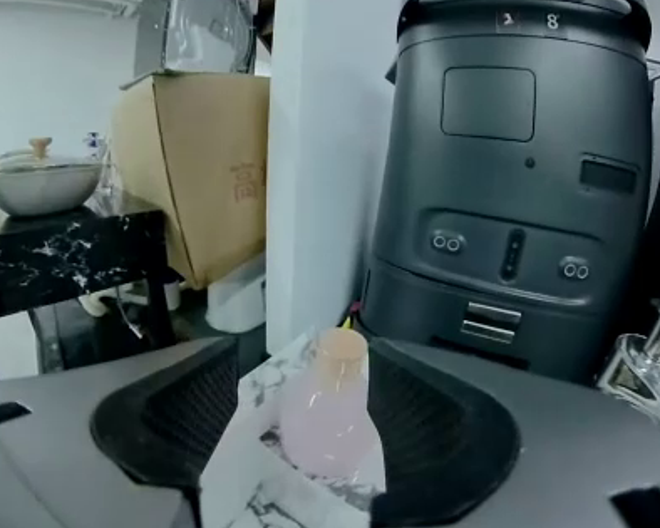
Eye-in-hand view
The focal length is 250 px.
Query: Estimate depth: the big dark grey machine at (518, 171). Roughly is fine.
Result: The camera sees the big dark grey machine at (518, 171) at a depth of 14 inches.
Query: If you measured from the camera, how much farther would point (350, 114) be than point (183, 406)? Roughly is fine.
Result: From the viewpoint, point (350, 114) is farther than point (183, 406) by approximately 21 inches.
Query: Figure out the depth difference between point (188, 12) and the closer point (265, 119)
Roughly is fine.
Result: Depth-wise, point (188, 12) exceeds point (265, 119) by 8 inches.
